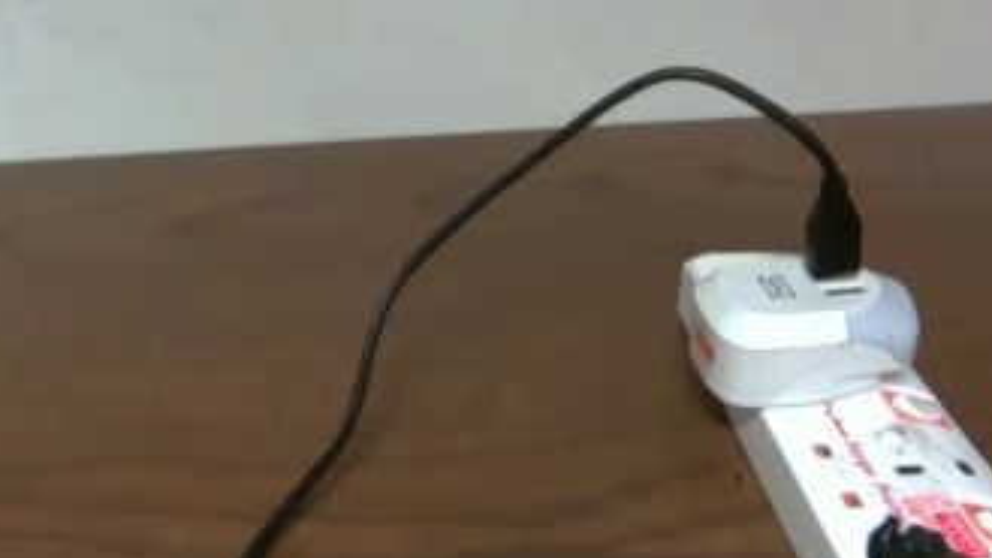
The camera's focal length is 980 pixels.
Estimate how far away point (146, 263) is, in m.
0.501
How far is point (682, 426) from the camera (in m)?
0.361
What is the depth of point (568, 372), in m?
0.395
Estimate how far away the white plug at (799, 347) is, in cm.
34.5
